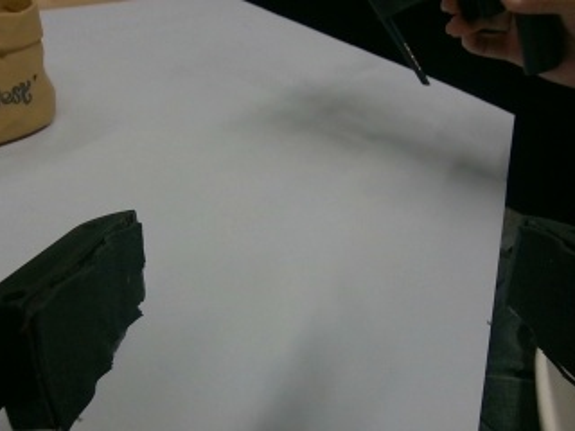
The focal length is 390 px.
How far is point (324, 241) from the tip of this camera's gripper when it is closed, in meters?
0.138

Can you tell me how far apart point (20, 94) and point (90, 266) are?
0.224 metres

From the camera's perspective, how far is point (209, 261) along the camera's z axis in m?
0.216

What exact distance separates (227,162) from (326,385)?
0.173 m

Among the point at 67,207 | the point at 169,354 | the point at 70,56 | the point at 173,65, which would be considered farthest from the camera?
the point at 173,65

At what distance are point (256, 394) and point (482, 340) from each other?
5.34 inches

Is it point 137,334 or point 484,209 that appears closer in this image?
point 137,334

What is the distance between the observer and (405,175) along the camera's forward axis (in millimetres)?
337

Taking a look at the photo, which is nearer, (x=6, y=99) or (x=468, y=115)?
(x=6, y=99)

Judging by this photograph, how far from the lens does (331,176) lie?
308 millimetres

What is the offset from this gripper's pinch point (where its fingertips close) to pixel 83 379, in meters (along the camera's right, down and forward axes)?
(-0.046, 0.022, -0.045)

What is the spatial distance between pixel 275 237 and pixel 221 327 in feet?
0.235

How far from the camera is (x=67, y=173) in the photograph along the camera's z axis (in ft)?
0.792

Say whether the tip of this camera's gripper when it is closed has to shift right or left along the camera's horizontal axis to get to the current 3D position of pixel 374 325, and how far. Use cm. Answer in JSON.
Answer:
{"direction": "right", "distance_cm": 3.8}

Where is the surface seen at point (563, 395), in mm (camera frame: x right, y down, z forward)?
(147, 96, 206)

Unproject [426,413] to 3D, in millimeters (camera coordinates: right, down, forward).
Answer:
(65, 93, 180)

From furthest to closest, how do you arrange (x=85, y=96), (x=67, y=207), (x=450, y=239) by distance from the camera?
1. (x=85, y=96)
2. (x=450, y=239)
3. (x=67, y=207)

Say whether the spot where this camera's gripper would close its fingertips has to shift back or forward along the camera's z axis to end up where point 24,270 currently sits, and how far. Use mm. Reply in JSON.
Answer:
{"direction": "back", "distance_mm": 46}

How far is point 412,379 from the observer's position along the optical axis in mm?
192

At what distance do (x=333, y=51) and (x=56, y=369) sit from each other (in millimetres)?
548

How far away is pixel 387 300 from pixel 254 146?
16.1cm

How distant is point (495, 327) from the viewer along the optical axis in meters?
0.234

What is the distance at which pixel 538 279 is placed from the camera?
81 mm

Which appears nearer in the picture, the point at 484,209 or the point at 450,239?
the point at 450,239

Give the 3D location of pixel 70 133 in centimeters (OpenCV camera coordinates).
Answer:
(-15.1, -5.7, 27.1)

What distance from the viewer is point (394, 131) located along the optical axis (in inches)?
15.60

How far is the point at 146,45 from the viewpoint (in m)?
0.410
